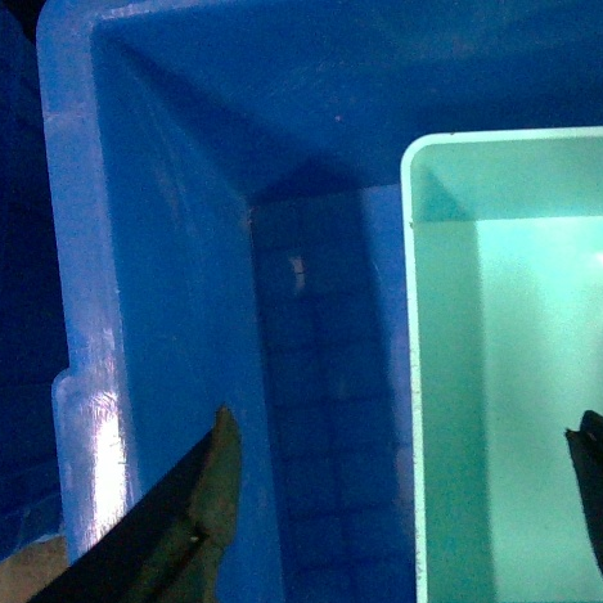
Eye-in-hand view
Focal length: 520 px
**Question:** Move the end effector until it points at the blue box at (228, 138) — how far in each direction, sideways and vertical in cm? Reply in plain English.
**Answer:** 6.8 centimeters left and 2.1 centimeters up.

**Question:** Along the gripper's pointing direction, how far is the fingertip plane from the blue box at (228, 138) in cm? Reply in plain English.
**Answer:** Around 17.3 centimeters to go.

